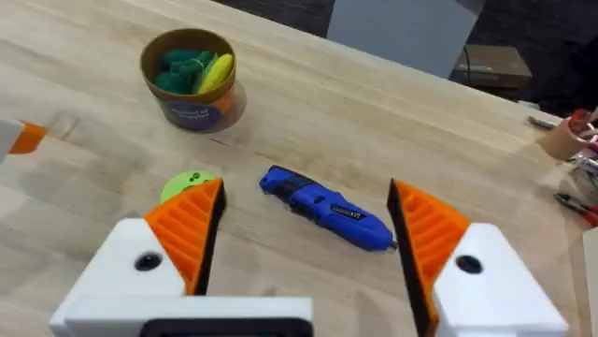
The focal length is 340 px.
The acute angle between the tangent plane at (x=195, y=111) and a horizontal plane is 86°.
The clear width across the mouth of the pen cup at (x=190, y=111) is 5.3 inches.
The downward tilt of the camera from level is 61°.
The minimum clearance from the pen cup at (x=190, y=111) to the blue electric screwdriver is 4.6 inches.
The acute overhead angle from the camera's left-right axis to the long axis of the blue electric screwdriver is 32°.
